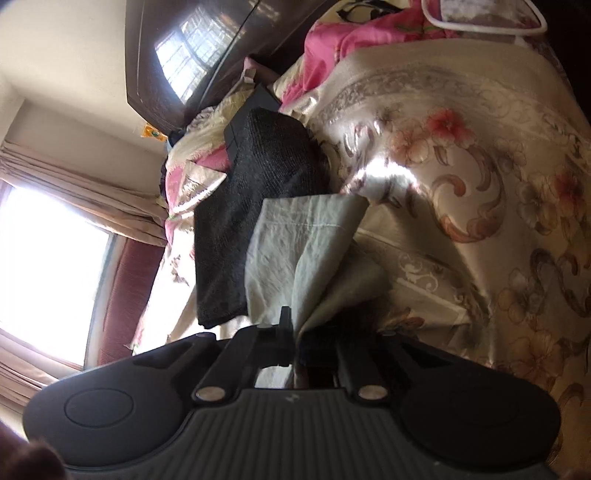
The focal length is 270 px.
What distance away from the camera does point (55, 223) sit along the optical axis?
1.873 metres

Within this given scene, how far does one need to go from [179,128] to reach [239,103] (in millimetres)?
722

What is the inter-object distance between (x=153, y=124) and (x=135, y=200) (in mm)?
946

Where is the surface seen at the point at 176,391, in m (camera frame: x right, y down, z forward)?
(-0.026, 0.033, 0.054)

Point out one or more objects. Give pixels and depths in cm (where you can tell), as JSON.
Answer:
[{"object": "window", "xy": [48, 266]}, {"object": "pants", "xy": [295, 240]}, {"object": "pink pillow", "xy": [351, 40], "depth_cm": 19.5}]

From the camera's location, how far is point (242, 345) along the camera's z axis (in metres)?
0.081

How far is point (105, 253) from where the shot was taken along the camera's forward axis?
6.792 ft

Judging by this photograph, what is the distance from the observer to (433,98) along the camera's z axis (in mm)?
122

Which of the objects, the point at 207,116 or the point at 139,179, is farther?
the point at 139,179

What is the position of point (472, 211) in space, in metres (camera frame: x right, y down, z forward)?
(0.077, -0.015, 0.097)

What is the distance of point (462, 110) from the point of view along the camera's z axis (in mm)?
111

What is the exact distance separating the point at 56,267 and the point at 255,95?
2543mm

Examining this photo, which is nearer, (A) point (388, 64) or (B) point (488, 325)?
(B) point (488, 325)

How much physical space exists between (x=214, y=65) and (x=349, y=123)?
742 millimetres

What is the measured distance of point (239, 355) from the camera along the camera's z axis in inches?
2.91

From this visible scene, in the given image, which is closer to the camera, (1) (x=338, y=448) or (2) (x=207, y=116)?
(1) (x=338, y=448)

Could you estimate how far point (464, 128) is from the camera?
108mm

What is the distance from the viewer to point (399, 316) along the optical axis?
0.400ft
